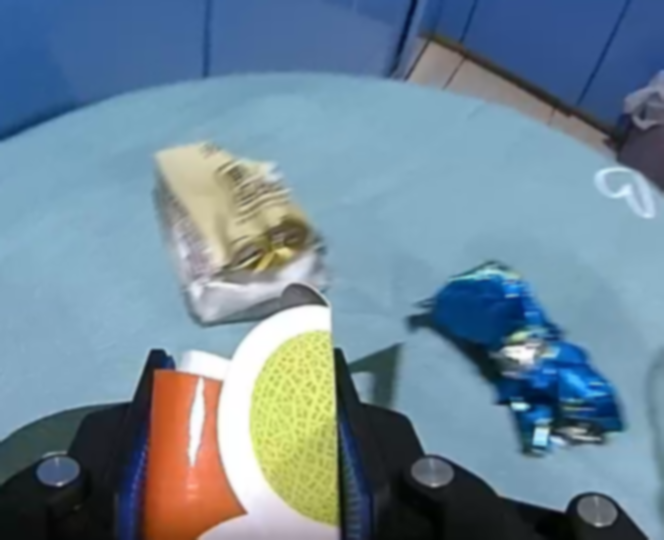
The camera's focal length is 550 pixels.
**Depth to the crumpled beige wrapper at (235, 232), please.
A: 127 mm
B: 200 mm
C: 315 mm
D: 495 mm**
B

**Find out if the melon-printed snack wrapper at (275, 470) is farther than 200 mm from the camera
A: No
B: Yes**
A

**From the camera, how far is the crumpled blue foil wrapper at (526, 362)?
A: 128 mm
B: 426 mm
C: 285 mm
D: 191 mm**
D

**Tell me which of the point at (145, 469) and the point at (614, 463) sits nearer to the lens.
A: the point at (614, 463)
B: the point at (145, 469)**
B

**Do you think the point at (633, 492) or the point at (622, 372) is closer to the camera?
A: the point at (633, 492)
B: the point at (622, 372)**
A

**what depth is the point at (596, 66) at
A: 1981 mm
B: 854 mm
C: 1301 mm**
C

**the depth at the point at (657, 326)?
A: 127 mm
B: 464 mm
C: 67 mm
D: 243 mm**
D

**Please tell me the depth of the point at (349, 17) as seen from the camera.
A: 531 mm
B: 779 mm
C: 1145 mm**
B

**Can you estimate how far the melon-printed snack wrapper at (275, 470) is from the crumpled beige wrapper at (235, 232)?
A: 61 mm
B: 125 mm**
B

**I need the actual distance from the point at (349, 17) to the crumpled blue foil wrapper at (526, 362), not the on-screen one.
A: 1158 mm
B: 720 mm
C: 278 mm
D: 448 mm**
B

